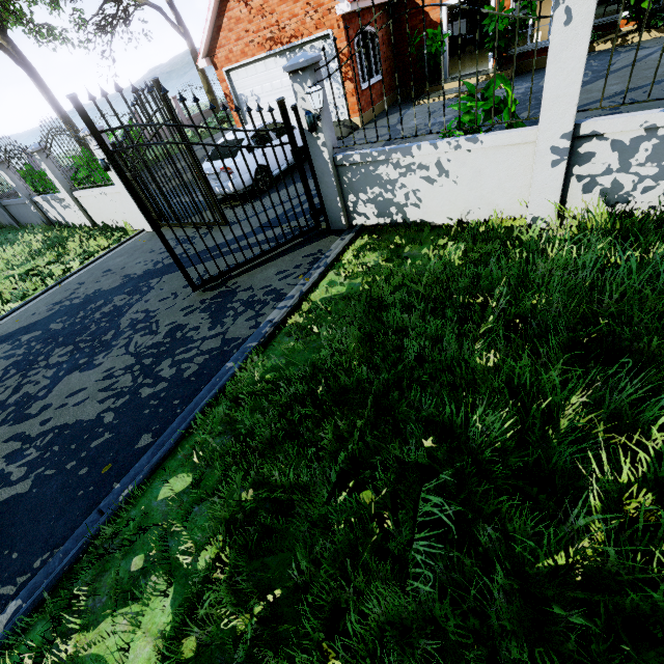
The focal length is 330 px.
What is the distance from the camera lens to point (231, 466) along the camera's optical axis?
3062 millimetres

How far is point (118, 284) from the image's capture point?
710 centimetres

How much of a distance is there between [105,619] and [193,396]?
6.70 feet

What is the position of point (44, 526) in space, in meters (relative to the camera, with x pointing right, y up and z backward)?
(-2.75, -1.86, -3.17)

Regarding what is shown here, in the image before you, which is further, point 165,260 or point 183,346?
point 165,260

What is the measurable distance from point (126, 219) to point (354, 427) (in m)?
10.2

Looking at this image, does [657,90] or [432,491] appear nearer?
[432,491]

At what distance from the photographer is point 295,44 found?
1144 cm

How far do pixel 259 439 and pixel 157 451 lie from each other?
117cm

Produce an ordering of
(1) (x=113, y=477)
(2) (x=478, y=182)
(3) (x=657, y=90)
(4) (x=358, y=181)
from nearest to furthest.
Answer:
(1) (x=113, y=477), (2) (x=478, y=182), (4) (x=358, y=181), (3) (x=657, y=90)

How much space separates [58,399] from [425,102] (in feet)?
47.1

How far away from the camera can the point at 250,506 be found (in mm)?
2781

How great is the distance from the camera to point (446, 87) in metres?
12.7

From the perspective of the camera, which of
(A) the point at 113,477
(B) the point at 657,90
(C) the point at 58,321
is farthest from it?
(B) the point at 657,90

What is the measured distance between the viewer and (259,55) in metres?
12.2

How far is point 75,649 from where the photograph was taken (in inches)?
92.2

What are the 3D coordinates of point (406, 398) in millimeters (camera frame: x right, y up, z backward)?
(717, -647, -3211)

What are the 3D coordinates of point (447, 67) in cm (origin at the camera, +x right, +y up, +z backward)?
(455, 1038, -1305)

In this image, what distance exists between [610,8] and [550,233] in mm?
20968

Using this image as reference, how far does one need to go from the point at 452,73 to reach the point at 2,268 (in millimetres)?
17455

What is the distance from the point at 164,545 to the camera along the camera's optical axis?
269 centimetres

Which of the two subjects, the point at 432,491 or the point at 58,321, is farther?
the point at 58,321

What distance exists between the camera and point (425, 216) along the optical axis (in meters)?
5.49
